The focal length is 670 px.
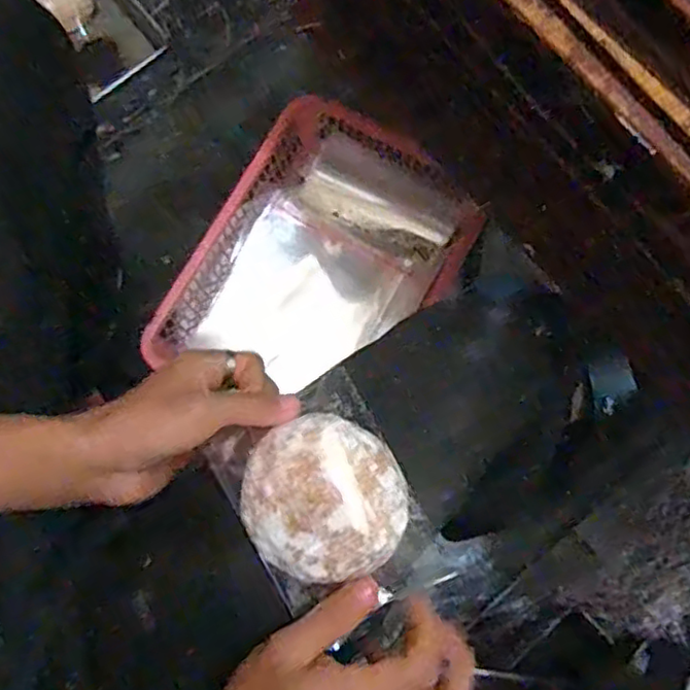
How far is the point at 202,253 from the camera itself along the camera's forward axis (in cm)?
55.6

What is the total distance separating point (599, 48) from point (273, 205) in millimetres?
389

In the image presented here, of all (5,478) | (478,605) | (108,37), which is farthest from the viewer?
(108,37)

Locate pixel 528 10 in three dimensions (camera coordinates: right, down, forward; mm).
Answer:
(74, -134, 268)

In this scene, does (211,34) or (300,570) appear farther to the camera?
(211,34)

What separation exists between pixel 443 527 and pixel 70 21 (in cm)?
89.4

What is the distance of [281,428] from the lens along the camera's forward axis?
1.215ft

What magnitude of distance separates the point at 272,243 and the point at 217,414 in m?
0.29

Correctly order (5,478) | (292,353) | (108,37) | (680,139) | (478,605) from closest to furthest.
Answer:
(680,139), (5,478), (292,353), (478,605), (108,37)

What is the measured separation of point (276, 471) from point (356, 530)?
0.174 ft

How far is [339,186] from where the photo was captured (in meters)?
0.62

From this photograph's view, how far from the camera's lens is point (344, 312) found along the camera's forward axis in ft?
2.09

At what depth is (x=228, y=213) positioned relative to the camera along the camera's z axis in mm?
564

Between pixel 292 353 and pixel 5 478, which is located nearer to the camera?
pixel 5 478

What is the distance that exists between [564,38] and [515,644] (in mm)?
713

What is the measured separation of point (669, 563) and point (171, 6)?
103.4cm

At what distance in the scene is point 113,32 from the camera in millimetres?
1006

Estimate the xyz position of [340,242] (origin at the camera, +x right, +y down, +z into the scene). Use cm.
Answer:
(-0.4, -9.6, 62.5)

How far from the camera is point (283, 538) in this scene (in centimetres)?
35.3

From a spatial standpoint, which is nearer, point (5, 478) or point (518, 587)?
point (5, 478)

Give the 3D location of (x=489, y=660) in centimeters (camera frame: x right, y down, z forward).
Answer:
(16.8, 36.6, 77.6)

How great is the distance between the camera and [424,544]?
83.7 cm

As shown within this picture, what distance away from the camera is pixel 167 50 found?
937 millimetres
